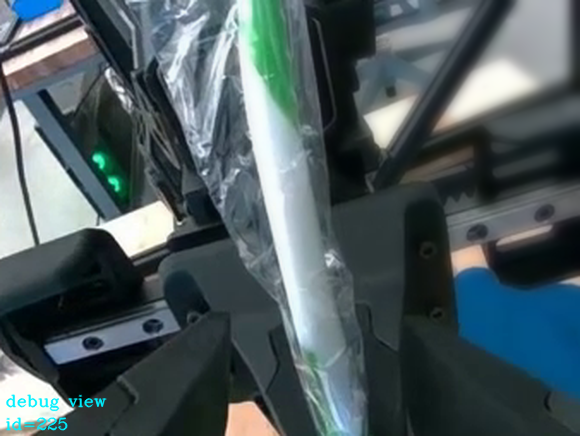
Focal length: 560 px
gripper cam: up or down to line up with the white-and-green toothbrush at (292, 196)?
Shift up, then it points at the white-and-green toothbrush at (292, 196).

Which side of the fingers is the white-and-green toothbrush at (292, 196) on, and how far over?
Roughly 0.006 meters to the left for the white-and-green toothbrush at (292, 196).

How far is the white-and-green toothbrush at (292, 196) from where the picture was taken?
Its depth is about 0.096 meters.

